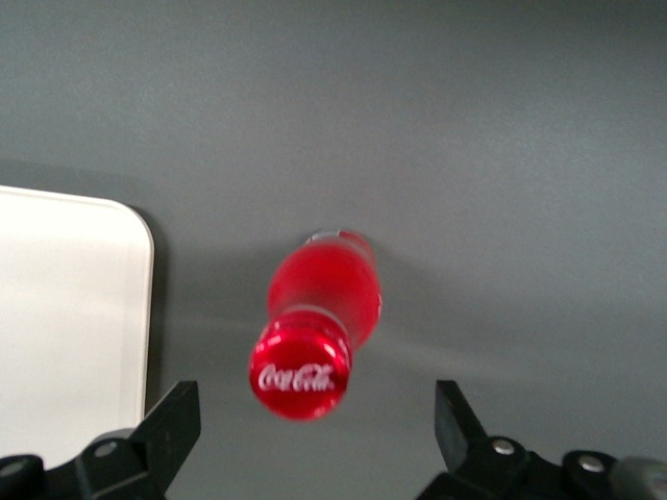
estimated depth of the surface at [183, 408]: 13.0 cm
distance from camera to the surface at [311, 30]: 27.6 cm
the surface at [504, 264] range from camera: 29.3 cm
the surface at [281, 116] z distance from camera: 28.4 cm
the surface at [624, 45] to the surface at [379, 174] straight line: 18.8 cm
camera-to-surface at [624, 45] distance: 27.2 cm
